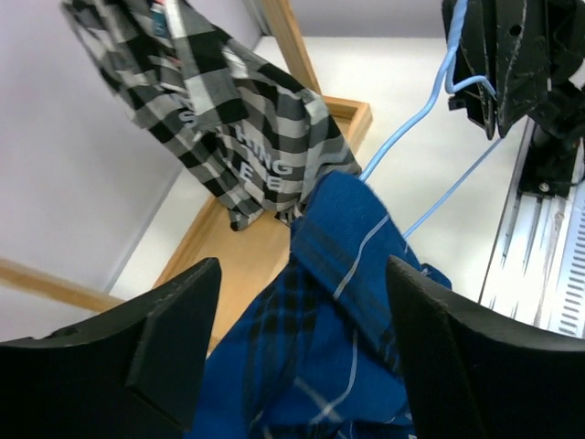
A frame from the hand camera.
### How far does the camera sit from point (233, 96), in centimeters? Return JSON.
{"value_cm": 39.3}

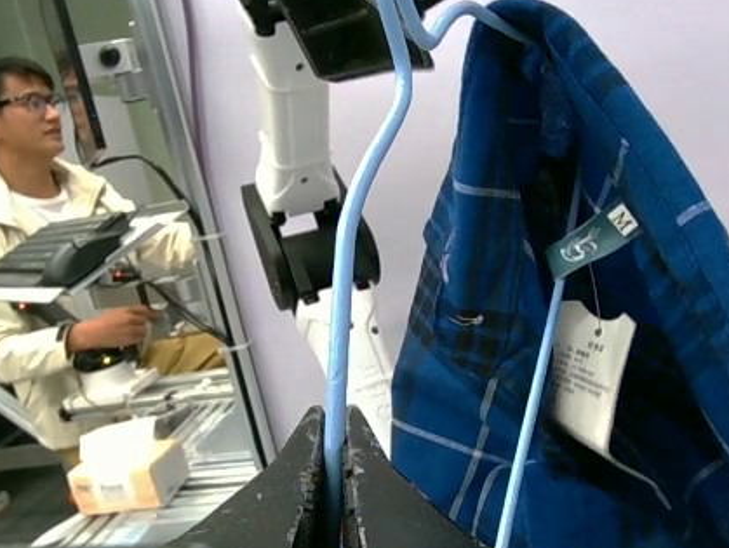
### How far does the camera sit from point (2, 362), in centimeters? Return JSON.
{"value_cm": 141.1}

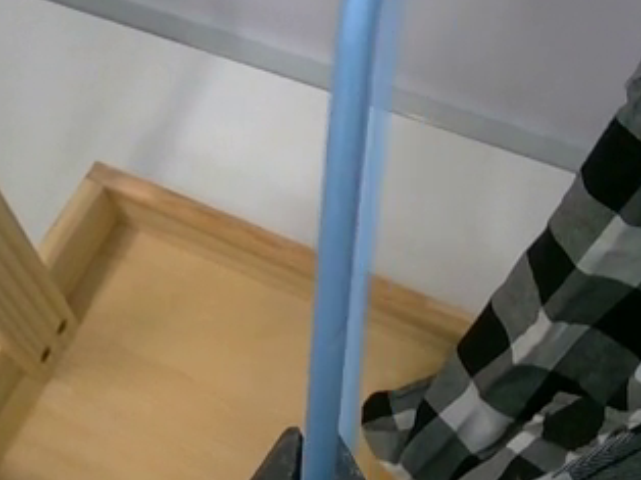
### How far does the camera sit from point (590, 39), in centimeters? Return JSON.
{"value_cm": 56.2}

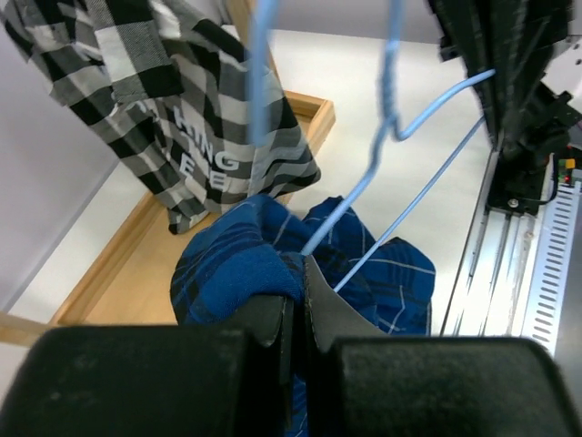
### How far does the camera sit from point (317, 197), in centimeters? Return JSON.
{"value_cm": 62.3}

